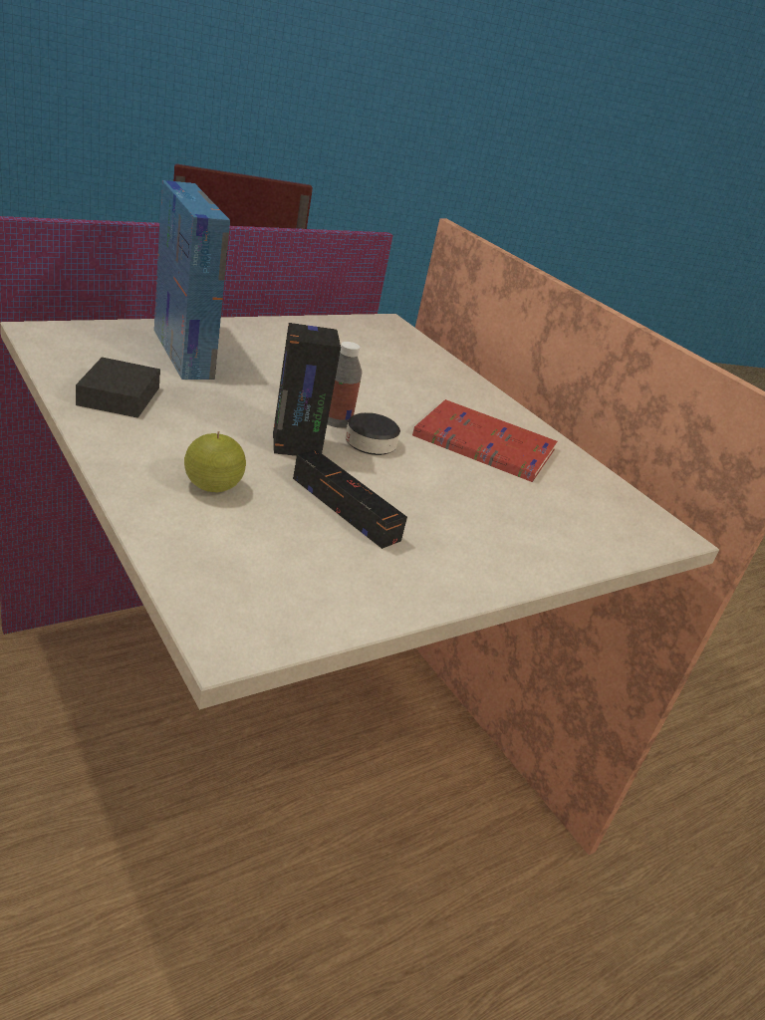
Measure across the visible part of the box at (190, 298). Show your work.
True size ≈ 32.8 cm
Edges: (186, 379), (196, 185)
Size in pixels = √((196 − 186)² + (379 − 185)²) = 194 px
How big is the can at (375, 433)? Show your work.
True size ≈ 8.2 cm
Edges: (346, 428), (397, 438)
Size in pixels = √((397 − 346)² + (438 − 428)²) = 52 px
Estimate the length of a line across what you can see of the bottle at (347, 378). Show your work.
True size ≈ 14.1 cm
Edges: (339, 427), (354, 343)
Size in pixels = √((354 − 339)² + (427 − 343)²) = 85 px
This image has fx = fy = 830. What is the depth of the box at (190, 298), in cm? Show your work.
Distance = focal length × true size ÷ size in pixels = 830 × 32.8 ÷ 194 = 140.3 cm
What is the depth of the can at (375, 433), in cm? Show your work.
Distance = focal length × true size ÷ size in pixels = 830 × 8.2 ÷ 52 = 130.9 cm
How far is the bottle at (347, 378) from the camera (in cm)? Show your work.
Distance = focal length × true size ÷ size in pixels = 830 × 14.1 ÷ 85 = 137.7 cm
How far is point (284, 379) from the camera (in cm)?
119.7
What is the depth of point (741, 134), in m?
4.008
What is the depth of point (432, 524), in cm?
118.0
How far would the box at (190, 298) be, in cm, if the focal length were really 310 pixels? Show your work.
Distance = focal length × true size ÷ size in pixels = 310 × 32.8 ÷ 194 = 52.4 cm
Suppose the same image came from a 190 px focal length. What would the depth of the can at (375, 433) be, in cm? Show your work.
Distance = focal length × true size ÷ size in pixels = 190 × 8.2 ÷ 52 = 30.0 cm
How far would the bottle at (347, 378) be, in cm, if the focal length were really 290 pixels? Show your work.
Distance = focal length × true size ÷ size in pixels = 290 × 14.1 ÷ 85 = 48.1 cm
